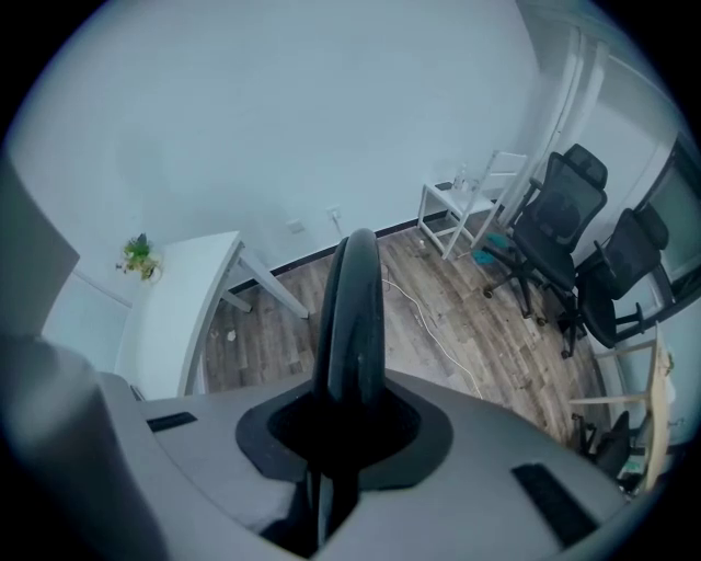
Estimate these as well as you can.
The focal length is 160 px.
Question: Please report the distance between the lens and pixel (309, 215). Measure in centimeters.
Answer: 98.1cm

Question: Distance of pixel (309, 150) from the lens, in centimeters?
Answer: 66.3cm

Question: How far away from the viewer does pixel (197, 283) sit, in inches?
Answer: 15.0in

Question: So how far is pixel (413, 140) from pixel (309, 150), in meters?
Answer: 0.612m

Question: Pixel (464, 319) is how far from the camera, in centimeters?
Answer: 99.4cm

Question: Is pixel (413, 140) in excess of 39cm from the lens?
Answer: Yes

